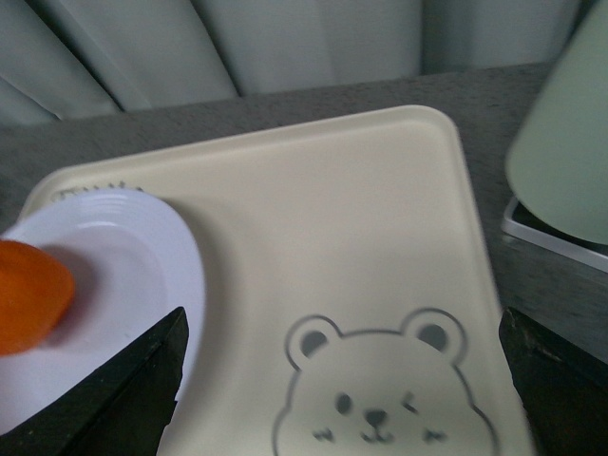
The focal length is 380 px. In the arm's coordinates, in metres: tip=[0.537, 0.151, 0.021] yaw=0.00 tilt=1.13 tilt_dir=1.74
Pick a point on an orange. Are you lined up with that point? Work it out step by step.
Orange: at (36, 284)
Where the gripper would land if it went straight down: (398, 396)
Error right in the image ≈ -0.209 m
Error up in the image ≈ 0.064 m
Image right, in the arm's axes = (cos(yaw), sin(yaw)) = (cos(0.00), sin(0.00)) = (1.000, 0.000)
Image up, in the arm's axes = (-sin(yaw), cos(yaw)) = (0.000, 1.000)
Move = error right × image right + error up × image up = -0.209 × (1.000, 0.000) + 0.064 × (0.000, 1.000) = (-0.209, 0.064) m
Goal = tip + move = (0.537, 0.151) + (-0.209, 0.064) = (0.328, 0.215) m
Length of the move = √((-0.209)² + 0.064²) = 0.219 m
Lined up (within 0.02 m)? 0.219 ≥ 0.02, so no
